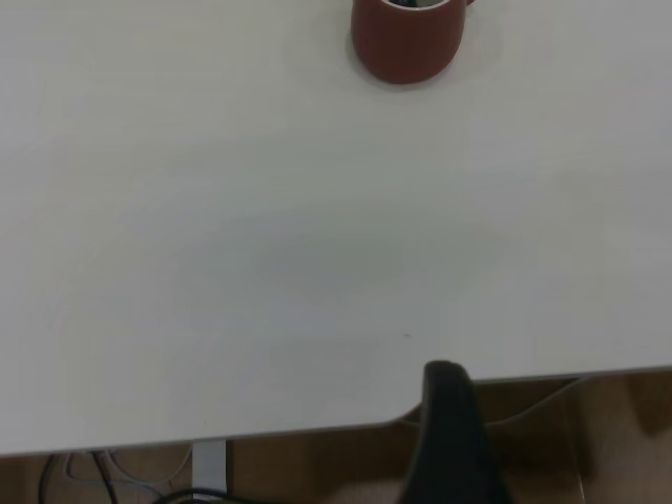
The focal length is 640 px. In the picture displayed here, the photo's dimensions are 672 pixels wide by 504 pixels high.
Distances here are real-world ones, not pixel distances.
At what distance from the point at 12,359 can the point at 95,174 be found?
5.89 inches

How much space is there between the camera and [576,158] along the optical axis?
514mm

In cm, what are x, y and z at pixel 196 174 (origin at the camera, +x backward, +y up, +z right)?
(-50.4, 6.6, -11.4)

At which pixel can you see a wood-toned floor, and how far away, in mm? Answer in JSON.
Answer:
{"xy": [315, 462], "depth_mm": 1177}

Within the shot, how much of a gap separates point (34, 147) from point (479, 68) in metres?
0.366

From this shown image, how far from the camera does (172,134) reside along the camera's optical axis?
0.516m

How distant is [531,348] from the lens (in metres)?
0.458

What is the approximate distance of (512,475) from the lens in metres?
1.181

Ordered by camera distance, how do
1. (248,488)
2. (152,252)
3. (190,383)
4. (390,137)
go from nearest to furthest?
(190,383) → (152,252) → (390,137) → (248,488)

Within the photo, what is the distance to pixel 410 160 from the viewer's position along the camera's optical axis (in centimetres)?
51.2

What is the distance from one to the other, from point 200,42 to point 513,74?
26.6 centimetres

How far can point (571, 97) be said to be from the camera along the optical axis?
535 mm

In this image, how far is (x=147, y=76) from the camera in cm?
53.6

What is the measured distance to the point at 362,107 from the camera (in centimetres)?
52.9

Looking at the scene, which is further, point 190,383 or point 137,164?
point 137,164

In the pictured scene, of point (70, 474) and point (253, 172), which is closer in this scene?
point (253, 172)

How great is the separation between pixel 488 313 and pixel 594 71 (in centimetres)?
23.6

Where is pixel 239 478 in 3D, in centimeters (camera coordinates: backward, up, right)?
(-116.9, -39.6, -18.6)
